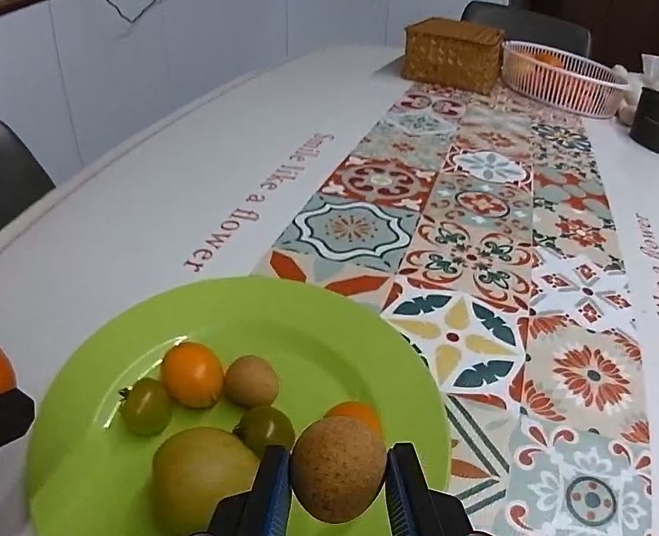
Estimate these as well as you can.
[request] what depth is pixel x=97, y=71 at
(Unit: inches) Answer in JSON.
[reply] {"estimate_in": 39.0}
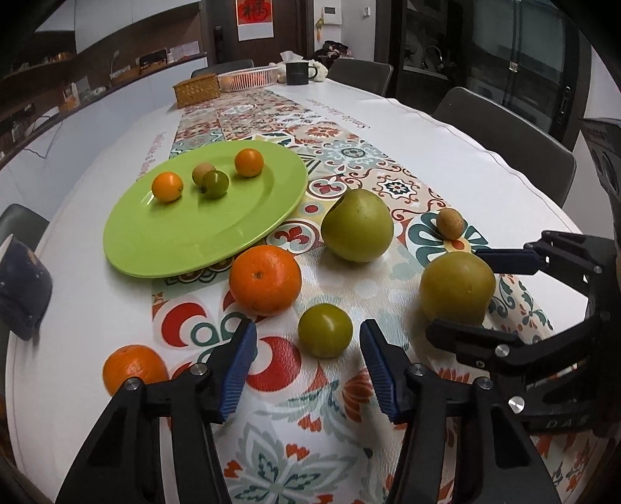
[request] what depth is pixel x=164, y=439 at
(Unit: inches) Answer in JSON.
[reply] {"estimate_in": 3.6}
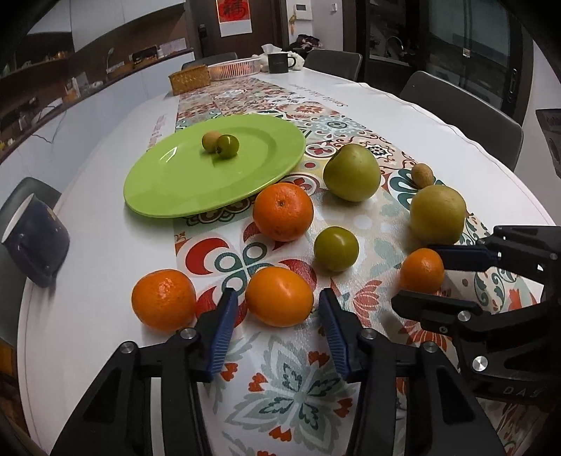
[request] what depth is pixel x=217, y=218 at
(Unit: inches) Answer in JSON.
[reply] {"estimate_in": 7.1}
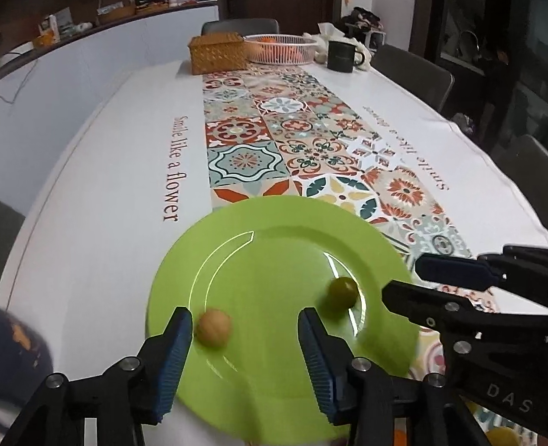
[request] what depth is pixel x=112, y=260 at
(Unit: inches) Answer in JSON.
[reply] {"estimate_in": 9.3}
